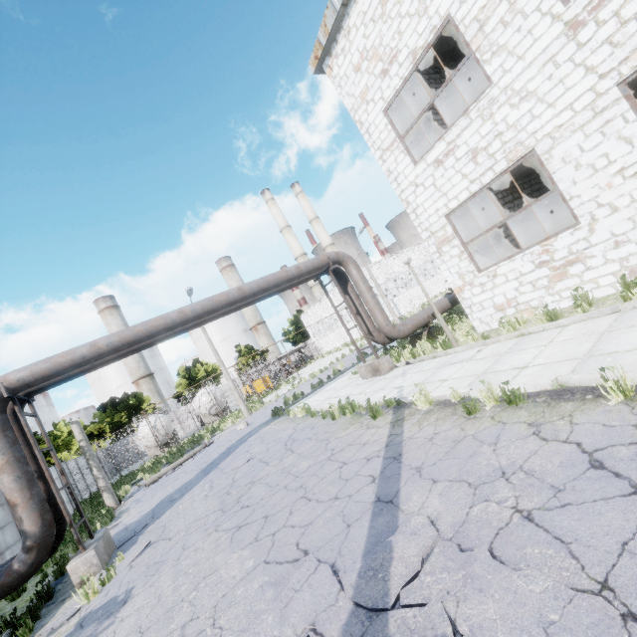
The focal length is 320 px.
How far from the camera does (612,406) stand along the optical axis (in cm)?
372

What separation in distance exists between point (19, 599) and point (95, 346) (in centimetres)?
755

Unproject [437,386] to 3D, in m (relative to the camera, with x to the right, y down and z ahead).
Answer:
(2.88, 1.65, 7.70)

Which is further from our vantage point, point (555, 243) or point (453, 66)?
point (453, 66)

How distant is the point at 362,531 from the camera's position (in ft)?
12.8

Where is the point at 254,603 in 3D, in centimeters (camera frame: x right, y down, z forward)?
(-75, 331, 370)

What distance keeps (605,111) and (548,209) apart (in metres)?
9.56

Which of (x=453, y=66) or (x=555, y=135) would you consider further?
(x=453, y=66)

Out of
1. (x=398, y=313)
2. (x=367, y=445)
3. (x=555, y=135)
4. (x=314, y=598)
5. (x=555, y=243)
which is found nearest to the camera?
(x=314, y=598)

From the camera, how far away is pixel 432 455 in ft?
15.7

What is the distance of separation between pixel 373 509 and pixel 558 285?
768cm

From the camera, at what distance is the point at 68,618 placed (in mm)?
5918

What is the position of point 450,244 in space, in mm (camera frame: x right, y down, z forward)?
(4270, -2401, 10312)

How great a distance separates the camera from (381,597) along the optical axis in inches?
112

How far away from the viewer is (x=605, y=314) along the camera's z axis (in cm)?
645

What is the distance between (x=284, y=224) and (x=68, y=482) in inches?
2214

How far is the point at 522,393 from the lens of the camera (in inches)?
203

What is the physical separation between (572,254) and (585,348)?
3563 mm

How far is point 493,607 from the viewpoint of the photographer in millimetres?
2244

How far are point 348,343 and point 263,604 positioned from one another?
39.7 meters

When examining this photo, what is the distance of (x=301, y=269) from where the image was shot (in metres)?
12.1

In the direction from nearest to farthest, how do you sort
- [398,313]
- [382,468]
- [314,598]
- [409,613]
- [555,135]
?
[409,613], [314,598], [382,468], [555,135], [398,313]

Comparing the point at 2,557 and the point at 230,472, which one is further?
the point at 2,557
